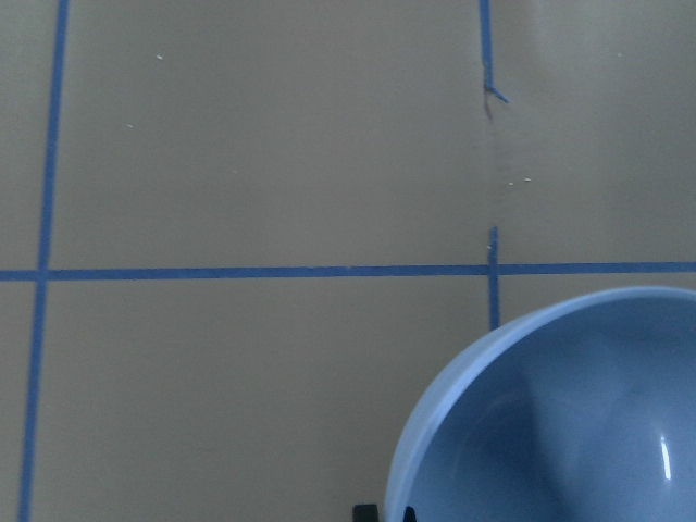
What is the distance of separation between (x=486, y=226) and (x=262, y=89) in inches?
9.77

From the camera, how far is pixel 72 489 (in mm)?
433

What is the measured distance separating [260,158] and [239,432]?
0.249 metres

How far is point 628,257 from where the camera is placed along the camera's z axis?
0.474 m

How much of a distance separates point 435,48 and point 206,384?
0.383m

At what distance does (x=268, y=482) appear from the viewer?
440mm

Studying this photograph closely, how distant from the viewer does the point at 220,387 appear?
0.447 m

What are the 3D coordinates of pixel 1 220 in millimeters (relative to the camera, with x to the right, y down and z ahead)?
(-314, -39, 456)

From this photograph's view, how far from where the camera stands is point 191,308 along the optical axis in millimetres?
454

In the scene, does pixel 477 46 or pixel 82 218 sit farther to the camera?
pixel 477 46

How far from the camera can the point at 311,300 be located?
458 mm

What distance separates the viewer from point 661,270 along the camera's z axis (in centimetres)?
47.3

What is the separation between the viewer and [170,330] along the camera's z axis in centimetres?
45.1

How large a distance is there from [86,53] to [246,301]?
0.282 meters

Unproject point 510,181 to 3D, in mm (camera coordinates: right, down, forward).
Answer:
(154, -78, 478)

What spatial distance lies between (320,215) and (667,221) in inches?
12.98

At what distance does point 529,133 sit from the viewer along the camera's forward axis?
48.5 cm

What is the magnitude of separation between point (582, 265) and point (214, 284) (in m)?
0.340

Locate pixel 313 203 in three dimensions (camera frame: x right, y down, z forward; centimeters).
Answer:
(-3.2, -5.5, 46.8)

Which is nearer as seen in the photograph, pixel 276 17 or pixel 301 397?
pixel 301 397

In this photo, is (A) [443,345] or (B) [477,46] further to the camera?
(B) [477,46]
